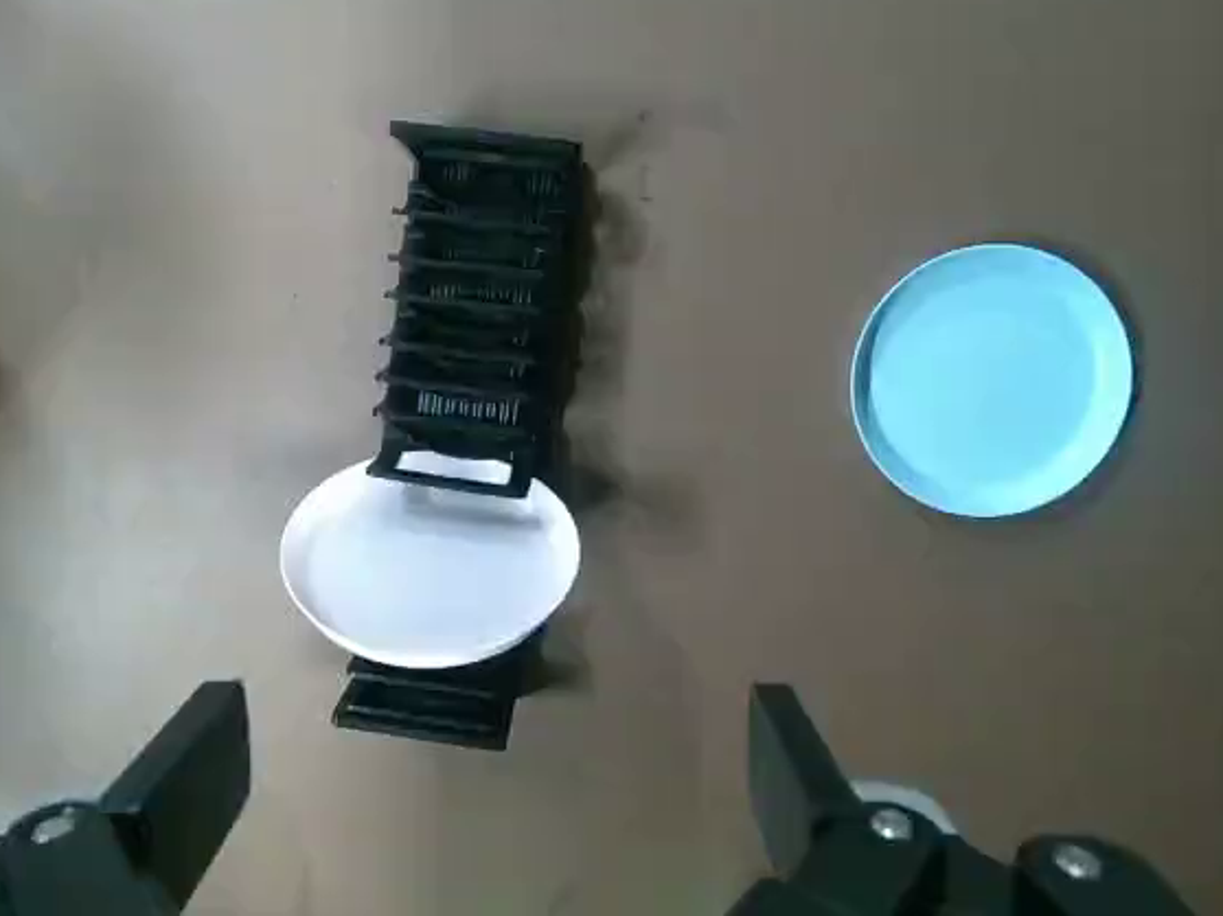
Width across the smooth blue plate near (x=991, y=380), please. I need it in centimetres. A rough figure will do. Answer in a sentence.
The physical width of the smooth blue plate near (x=991, y=380) comes out to 19 cm.
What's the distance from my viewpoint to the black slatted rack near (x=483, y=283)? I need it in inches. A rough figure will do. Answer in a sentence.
The depth of the black slatted rack near (x=483, y=283) is 22 in.
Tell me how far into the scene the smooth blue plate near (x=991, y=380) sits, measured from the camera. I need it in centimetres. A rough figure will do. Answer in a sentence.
Looking through the camera, the smooth blue plate near (x=991, y=380) is about 58 cm away.
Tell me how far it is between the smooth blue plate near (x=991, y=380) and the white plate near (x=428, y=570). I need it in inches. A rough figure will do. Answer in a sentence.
From the smooth blue plate near (x=991, y=380) to the white plate near (x=428, y=570) it is 16 in.
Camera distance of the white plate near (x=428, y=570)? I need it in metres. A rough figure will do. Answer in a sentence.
The range from the camera to the white plate near (x=428, y=570) is 0.54 m.
